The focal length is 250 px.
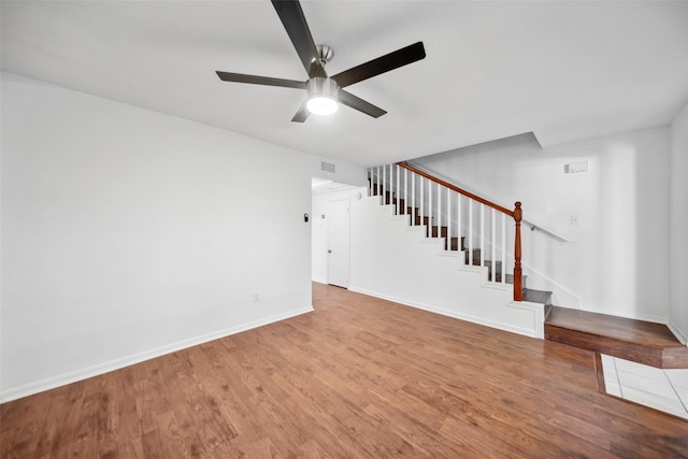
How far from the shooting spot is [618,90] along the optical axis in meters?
2.22

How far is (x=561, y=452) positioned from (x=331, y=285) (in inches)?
181

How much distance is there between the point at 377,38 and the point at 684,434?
3277mm

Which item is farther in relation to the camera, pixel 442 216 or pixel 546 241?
pixel 442 216

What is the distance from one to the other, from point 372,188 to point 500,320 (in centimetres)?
309

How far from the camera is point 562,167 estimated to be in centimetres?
358

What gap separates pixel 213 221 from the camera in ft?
9.98

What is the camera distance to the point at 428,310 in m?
4.06

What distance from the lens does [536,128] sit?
3049mm

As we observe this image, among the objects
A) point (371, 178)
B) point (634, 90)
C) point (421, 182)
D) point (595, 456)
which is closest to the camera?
point (595, 456)

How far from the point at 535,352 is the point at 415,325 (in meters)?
1.33

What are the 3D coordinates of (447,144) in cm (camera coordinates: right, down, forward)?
(154, -126, 366)

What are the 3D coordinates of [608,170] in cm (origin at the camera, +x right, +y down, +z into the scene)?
(351, -78, 327)

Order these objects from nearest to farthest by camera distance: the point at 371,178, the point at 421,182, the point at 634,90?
the point at 634,90, the point at 421,182, the point at 371,178

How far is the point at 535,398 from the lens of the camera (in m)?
1.96

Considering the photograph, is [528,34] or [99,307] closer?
[528,34]

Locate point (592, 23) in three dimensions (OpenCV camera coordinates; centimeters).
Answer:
(150, -125, 149)

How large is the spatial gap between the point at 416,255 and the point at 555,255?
197cm

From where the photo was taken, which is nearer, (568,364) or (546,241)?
(568,364)

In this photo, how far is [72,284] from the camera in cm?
222

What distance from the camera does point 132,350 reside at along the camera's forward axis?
2486 mm

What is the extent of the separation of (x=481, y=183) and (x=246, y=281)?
4123mm

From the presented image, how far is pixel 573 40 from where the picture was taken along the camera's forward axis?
5.32ft
